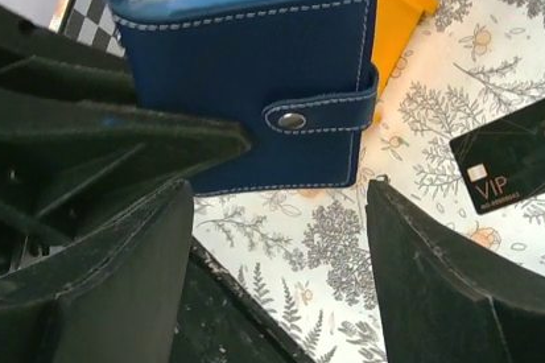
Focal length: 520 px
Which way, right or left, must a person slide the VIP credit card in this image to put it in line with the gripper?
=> left
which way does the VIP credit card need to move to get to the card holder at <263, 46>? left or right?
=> left
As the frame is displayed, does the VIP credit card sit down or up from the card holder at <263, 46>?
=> down
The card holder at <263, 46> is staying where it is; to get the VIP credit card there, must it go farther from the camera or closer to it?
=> closer
